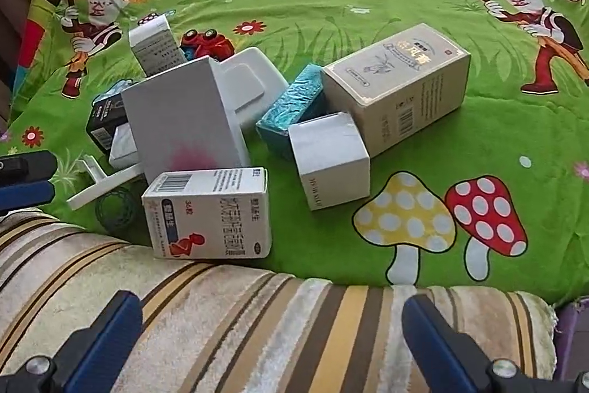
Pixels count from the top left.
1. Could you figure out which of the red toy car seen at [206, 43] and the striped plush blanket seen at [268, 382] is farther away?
Of the red toy car seen at [206, 43] and the striped plush blanket seen at [268, 382], the more distant from the viewpoint is the red toy car.
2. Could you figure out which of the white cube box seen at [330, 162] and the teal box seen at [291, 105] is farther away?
Of the white cube box seen at [330, 162] and the teal box seen at [291, 105], the more distant from the viewpoint is the teal box.
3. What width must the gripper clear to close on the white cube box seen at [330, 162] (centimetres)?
The white cube box seen at [330, 162] is roughly 4.0cm across.
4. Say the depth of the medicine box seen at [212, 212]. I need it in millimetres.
The range from the camera to the medicine box seen at [212, 212] is 183mm.
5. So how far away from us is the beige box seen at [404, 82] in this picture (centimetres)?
Measured from the camera, the beige box seen at [404, 82] is 19.5cm away.
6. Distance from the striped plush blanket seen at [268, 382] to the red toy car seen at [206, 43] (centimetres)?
In the real scene, the red toy car seen at [206, 43] and the striped plush blanket seen at [268, 382] are separated by 30.2cm, point to point.
